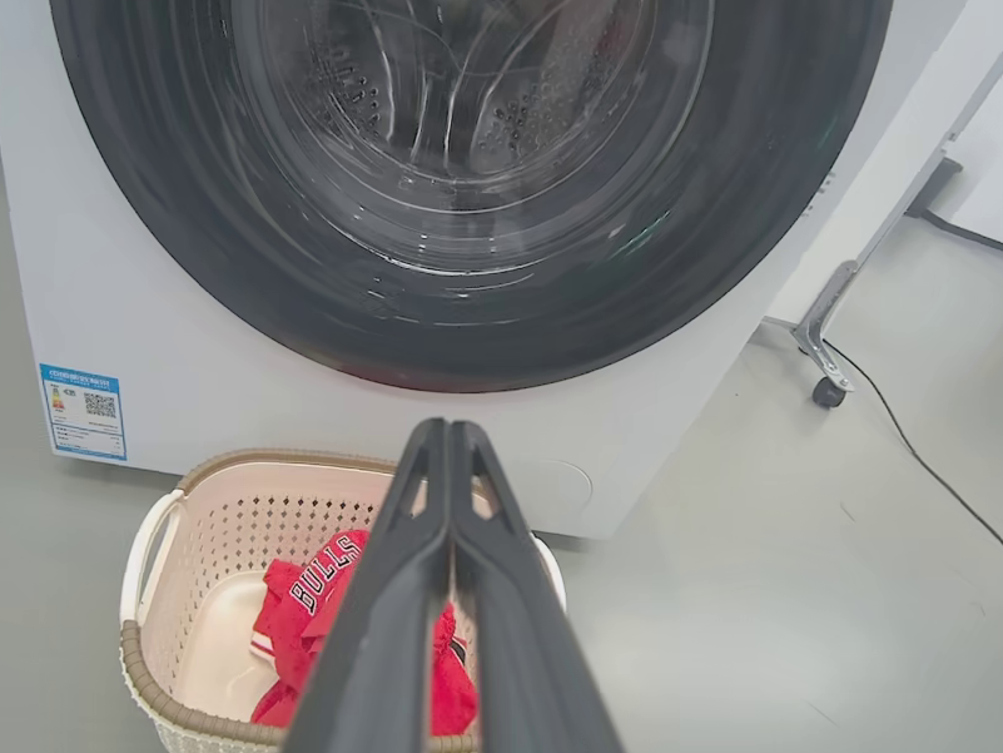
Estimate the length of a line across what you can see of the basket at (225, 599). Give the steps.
Real size ≈ 20.1 cm
Edges: (164, 745), (287, 451)
Apparent size = √((287 - 164)² + (745 - 451)²) = 319 px
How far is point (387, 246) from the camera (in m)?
0.43
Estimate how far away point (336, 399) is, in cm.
50.2
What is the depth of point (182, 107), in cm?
35.4
